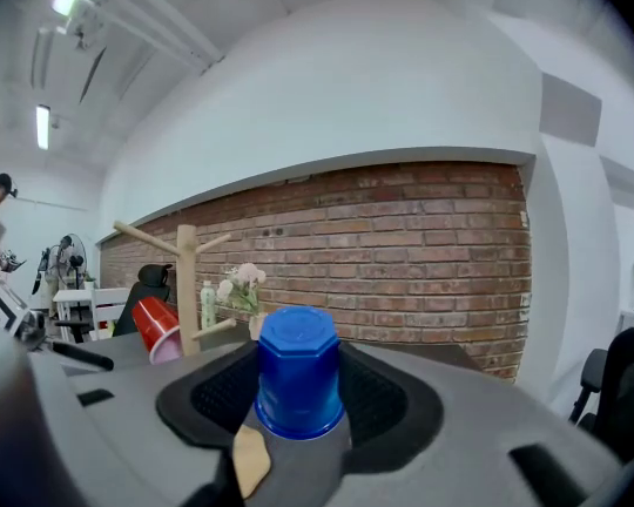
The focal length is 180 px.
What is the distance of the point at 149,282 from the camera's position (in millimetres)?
860

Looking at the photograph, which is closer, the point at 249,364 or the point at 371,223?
the point at 249,364

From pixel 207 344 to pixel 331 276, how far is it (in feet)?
1.770

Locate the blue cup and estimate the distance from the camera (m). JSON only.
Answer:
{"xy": [299, 372], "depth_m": 0.094}

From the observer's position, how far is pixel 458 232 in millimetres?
563

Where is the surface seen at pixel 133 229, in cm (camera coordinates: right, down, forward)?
(-15.5, -2.2, 10.4)

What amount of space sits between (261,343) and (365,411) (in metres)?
0.070

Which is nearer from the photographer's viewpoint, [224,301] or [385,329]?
[224,301]

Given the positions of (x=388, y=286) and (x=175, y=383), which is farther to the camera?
(x=388, y=286)

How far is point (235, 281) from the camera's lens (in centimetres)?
50.2

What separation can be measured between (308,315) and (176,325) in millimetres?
168

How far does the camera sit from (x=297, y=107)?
0.639m

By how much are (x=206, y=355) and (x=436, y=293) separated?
0.704 metres

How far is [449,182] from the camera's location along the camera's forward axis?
57.8cm

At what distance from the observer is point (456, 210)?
0.567m

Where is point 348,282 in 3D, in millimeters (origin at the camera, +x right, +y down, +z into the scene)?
(120, 110, 673)

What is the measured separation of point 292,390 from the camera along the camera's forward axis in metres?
0.095

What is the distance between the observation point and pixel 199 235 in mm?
960
